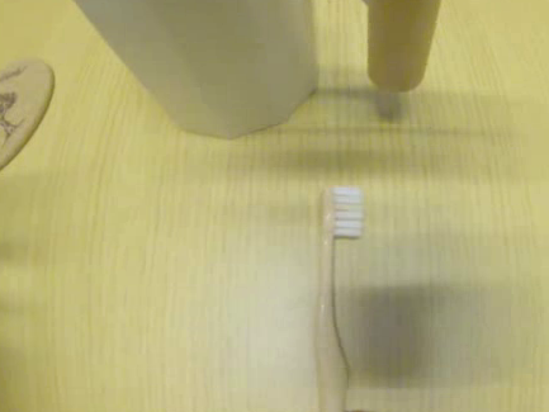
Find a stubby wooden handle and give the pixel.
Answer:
(401, 0)

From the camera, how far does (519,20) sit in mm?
202

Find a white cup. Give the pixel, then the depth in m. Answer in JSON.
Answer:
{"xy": [202, 28], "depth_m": 0.113}

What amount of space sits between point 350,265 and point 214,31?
0.349ft

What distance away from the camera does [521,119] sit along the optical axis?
174 millimetres

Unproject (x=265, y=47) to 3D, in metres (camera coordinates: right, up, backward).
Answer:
(-0.004, 0.061, -0.132)

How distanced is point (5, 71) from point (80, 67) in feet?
0.24

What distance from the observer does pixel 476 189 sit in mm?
163

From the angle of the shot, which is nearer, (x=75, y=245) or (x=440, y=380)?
(x=440, y=380)

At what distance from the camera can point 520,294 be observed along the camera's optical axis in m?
0.14

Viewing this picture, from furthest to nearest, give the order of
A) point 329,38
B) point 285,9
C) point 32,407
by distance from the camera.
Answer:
point 329,38, point 32,407, point 285,9

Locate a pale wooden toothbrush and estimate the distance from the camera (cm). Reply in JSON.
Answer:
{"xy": [327, 337], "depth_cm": 14.7}

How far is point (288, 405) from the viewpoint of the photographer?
14.0 cm

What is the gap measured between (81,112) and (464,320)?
0.22 metres

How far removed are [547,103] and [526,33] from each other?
62 millimetres

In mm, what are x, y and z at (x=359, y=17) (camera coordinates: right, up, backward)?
(42, 121, -208)

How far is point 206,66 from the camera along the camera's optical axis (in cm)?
13.2

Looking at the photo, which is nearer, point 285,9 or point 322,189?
point 285,9

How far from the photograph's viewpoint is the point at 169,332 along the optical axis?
15.7 cm

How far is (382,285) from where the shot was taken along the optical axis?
0.500 ft
